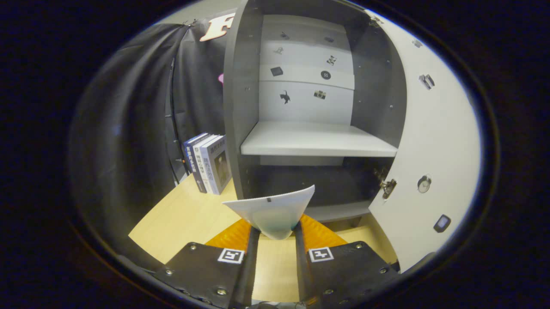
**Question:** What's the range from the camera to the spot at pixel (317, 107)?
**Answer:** 45.4cm from the camera.

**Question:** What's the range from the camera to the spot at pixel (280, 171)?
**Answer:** 51.8cm from the camera.

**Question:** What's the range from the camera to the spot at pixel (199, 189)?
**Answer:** 55.2cm from the camera.

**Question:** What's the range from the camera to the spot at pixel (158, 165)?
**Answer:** 59.5cm from the camera.

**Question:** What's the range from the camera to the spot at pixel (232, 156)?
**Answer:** 22.8cm from the camera.

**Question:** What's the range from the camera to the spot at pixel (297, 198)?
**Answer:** 8.9cm from the camera.

